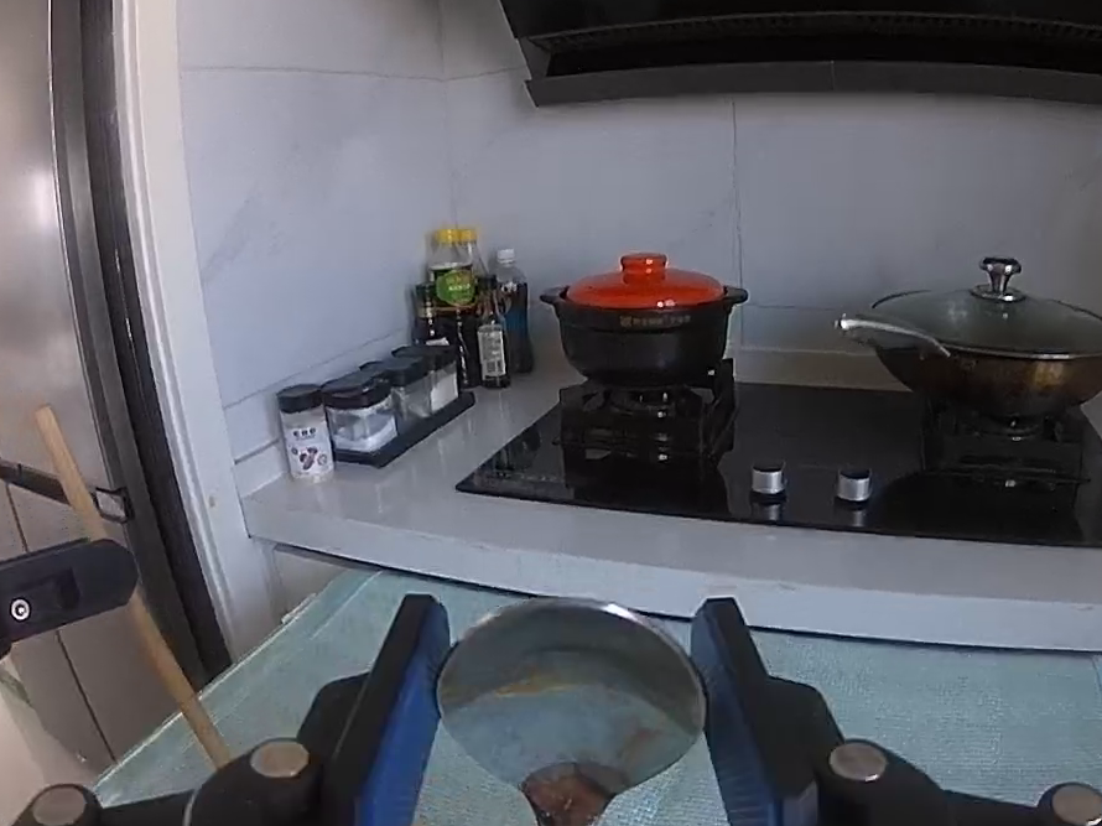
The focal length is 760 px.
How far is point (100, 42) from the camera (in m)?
0.622
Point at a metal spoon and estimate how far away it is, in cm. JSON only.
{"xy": [575, 704], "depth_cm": 10.2}
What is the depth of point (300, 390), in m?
0.860
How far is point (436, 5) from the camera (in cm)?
113.1
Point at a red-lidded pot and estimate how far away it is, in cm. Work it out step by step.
Location: (650, 323)
Edges: (566, 355), (730, 287)
Size in the image = √((730 − 566)² + (355 − 287)²) = 178 px
Actual size ≈ 21.2 cm
Depth = focal length × actual size ÷ size in the image = 760 × 21.2 ÷ 178 = 90.5 cm
